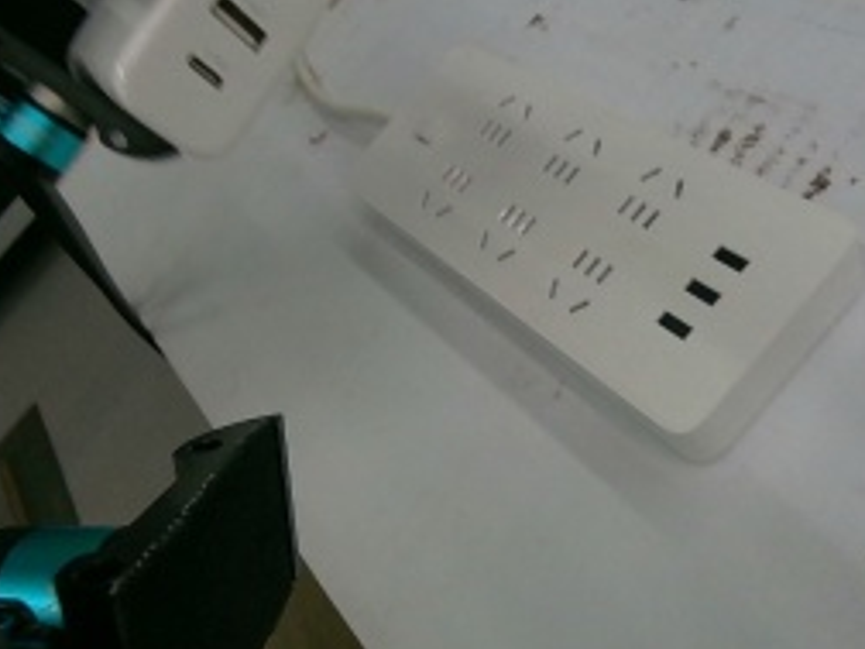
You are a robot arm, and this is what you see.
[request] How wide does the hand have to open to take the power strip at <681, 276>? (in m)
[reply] Close to 0.085 m.
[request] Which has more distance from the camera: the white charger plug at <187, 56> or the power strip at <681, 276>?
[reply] The power strip is farther.
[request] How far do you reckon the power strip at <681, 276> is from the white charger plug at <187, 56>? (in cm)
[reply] Around 15.7 cm.
